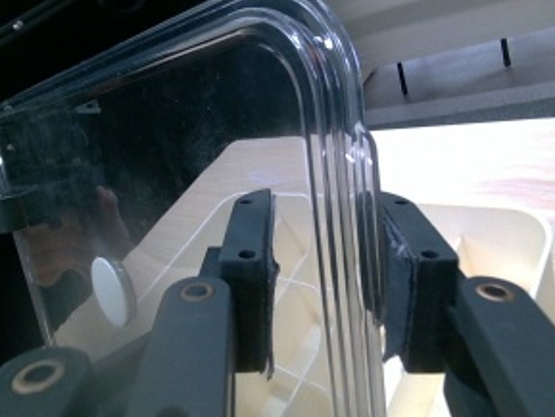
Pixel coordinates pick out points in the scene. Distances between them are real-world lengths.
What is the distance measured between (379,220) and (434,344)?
0.087ft

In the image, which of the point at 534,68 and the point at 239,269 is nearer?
the point at 239,269

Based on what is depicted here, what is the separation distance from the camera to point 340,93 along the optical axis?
8.3 cm

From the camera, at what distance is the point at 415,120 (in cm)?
167.8

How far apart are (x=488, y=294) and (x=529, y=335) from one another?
0.011 m

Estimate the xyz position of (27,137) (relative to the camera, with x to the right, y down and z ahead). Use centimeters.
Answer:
(-16.0, -4.6, 26.7)

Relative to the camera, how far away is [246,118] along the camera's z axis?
134mm

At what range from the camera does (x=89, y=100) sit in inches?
8.14

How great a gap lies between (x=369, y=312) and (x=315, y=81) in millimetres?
49

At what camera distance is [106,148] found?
0.212m

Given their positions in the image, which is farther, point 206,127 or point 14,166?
point 14,166

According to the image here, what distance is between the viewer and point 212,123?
15.4cm

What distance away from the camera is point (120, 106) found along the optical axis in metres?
0.191

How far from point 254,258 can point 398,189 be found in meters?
0.366

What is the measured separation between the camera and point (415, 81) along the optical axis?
6.162ft

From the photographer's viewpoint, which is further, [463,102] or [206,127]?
[463,102]

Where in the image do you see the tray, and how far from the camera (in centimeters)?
(492,229), 25.1 centimeters

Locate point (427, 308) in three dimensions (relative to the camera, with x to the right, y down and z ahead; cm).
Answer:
(2.7, 1.8, 7.4)
